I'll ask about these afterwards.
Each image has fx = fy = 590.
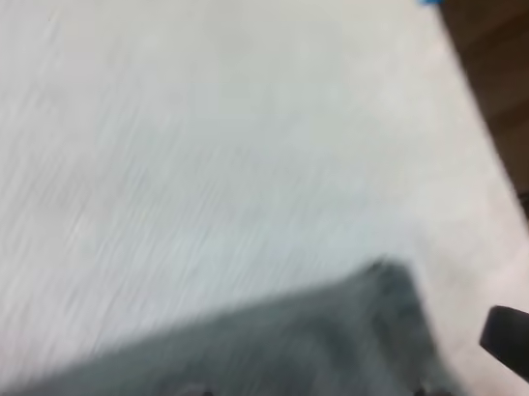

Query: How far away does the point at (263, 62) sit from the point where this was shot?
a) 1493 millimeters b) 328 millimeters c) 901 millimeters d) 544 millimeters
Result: b
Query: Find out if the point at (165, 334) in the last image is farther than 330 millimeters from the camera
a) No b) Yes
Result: a
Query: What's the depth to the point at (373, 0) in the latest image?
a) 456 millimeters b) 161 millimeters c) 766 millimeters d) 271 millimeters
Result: a
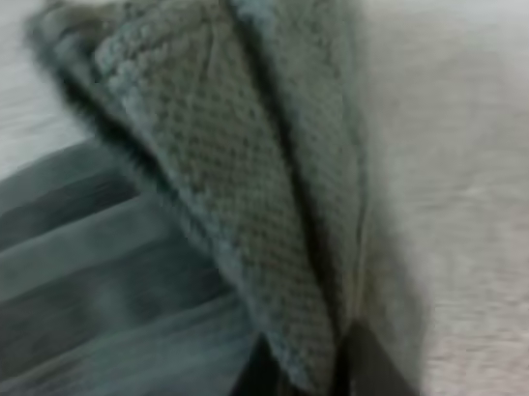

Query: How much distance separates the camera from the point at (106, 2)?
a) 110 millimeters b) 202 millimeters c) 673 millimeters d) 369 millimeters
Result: b
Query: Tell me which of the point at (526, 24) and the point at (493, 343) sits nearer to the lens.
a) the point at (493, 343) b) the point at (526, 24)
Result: b
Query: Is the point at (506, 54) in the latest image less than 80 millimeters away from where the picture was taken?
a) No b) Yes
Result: a
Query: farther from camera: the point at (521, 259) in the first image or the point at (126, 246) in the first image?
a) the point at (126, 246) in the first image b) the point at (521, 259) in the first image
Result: b
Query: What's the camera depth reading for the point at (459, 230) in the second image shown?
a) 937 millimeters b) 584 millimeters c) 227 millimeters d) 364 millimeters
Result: c
